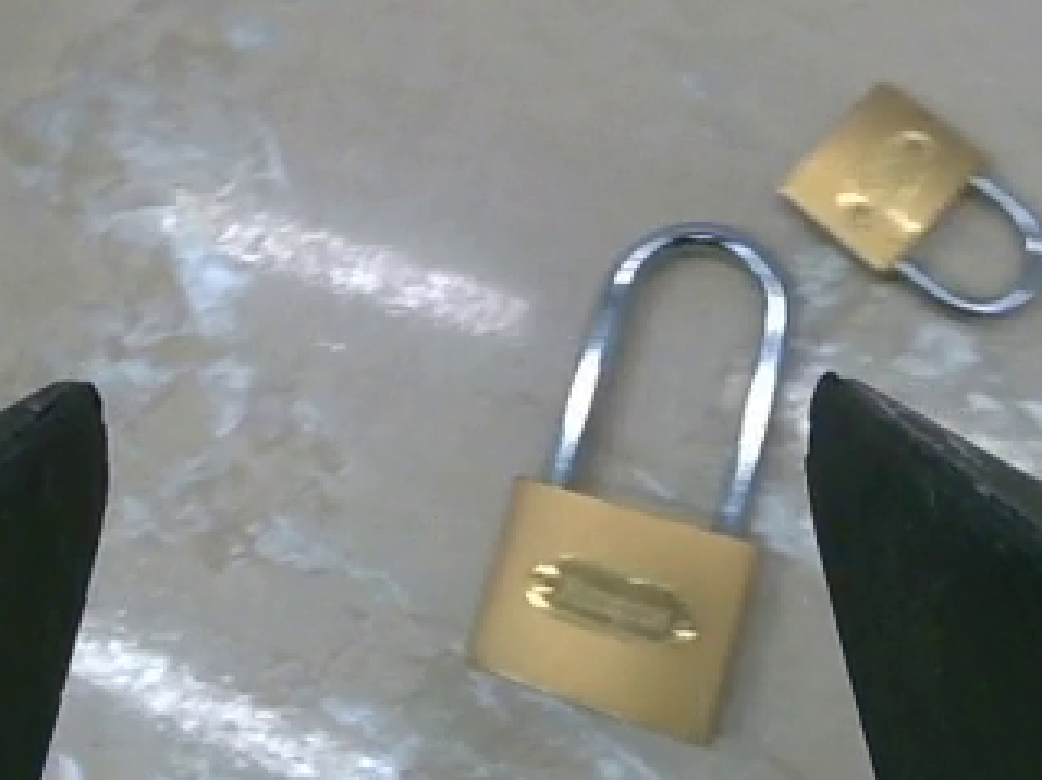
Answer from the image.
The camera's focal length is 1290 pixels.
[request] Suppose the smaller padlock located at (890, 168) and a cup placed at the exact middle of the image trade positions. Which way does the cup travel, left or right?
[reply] right
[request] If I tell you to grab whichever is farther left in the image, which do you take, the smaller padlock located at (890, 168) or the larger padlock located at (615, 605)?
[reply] the larger padlock
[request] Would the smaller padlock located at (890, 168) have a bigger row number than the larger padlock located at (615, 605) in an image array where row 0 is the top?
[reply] no
